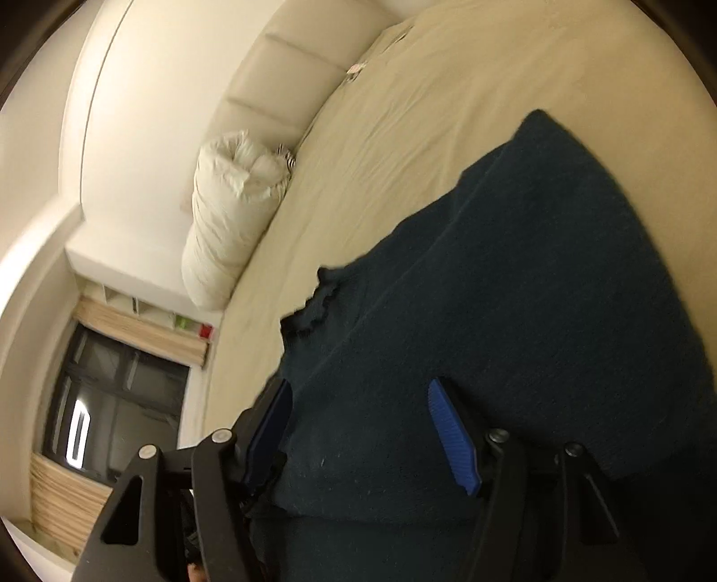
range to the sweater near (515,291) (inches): 4.1
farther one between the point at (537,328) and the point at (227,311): point at (227,311)
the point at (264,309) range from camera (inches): 24.0
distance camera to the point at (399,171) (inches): 10.1
